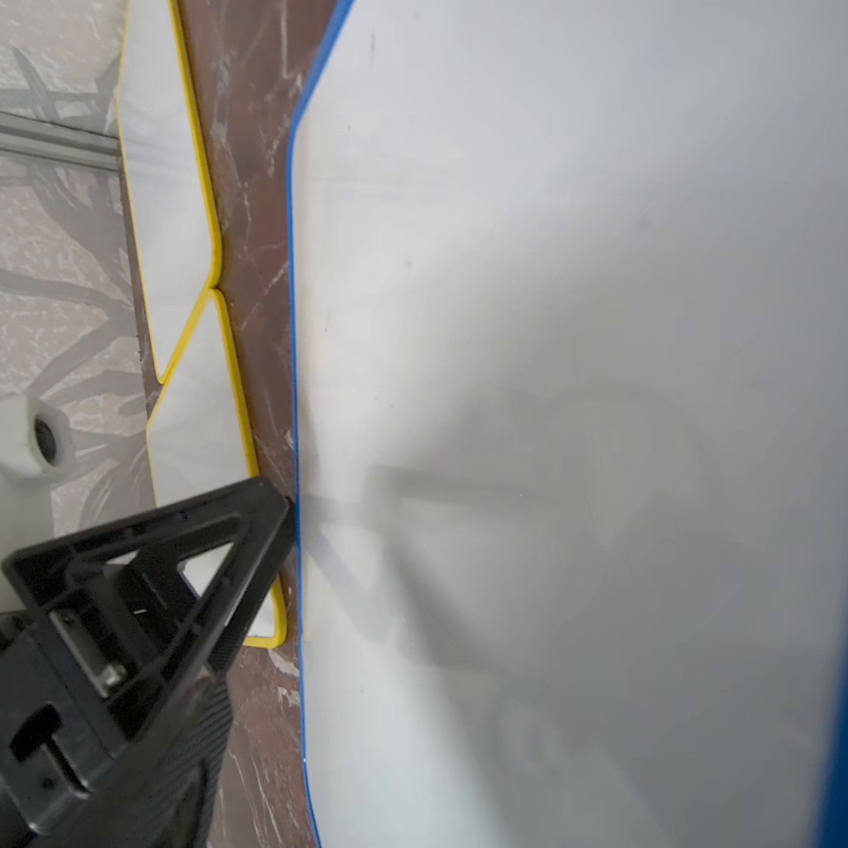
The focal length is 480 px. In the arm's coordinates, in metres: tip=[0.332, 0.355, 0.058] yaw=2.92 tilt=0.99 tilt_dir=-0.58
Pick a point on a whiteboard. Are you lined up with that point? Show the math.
Whiteboard: at (570, 368)
Spot straight below the gripper: (548, 619)
Gap right in the picture ≈ 0.003 m
Gap up in the picture ≈ 0.061 m
Picture right, in the arm's axes = (cos(yaw), sin(yaw)) = (cos(2.92), sin(2.92)) = (-0.976, 0.220)
Picture up, in the arm's axes = (-sin(yaw), cos(yaw)) = (-0.220, -0.976)
Move = gap right × picture right + gap up × picture up = 0.003 × (-0.976, 0.220) + 0.061 × (-0.220, -0.976) = (-0.016, -0.059) m
Goal = tip + move = (0.332, 0.355) + (-0.016, -0.059) = (0.316, 0.296) m
Distance to move = √((-0.016)² + (-0.059)²) = 0.061 m
Lined up (within 0.02 m)? 0.061 ≥ 0.02, so no
